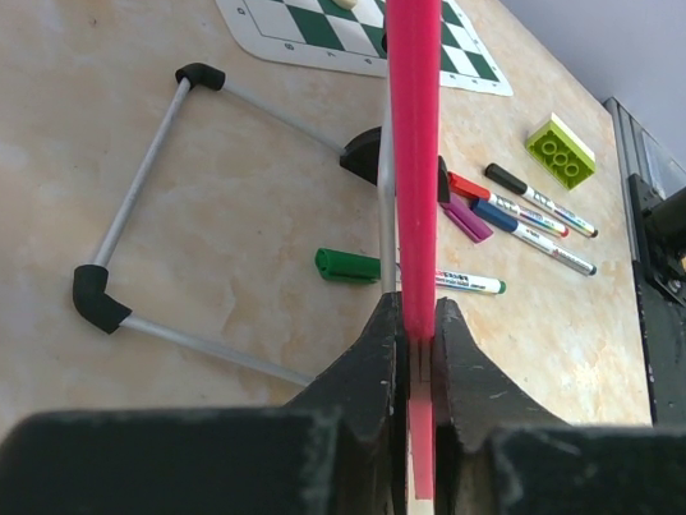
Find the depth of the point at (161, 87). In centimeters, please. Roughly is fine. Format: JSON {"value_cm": 29}
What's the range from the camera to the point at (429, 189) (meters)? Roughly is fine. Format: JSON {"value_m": 0.09}
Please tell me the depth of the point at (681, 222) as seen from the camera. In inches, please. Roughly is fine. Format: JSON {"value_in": 21}
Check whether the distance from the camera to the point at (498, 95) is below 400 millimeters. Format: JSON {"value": false}
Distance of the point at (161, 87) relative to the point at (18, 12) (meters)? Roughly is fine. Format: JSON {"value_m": 0.06}
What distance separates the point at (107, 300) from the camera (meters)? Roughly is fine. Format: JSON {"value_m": 0.21}
